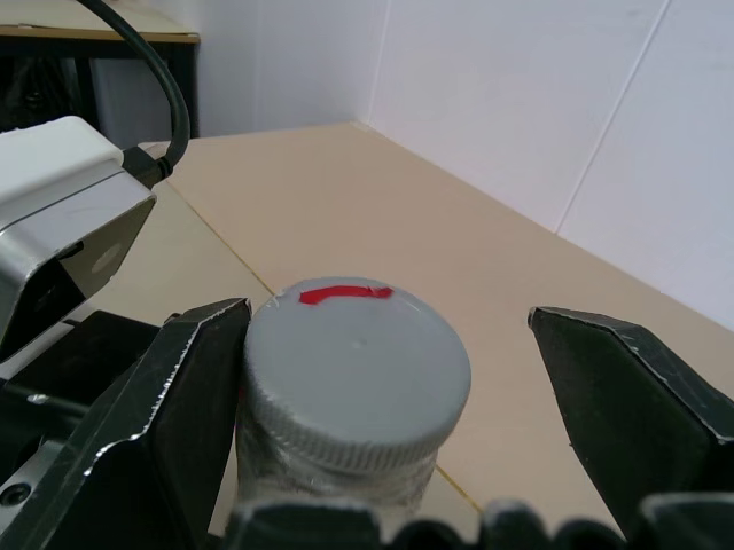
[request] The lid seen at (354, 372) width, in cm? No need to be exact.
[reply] 4cm.
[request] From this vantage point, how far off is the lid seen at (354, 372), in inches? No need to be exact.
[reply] 3in.
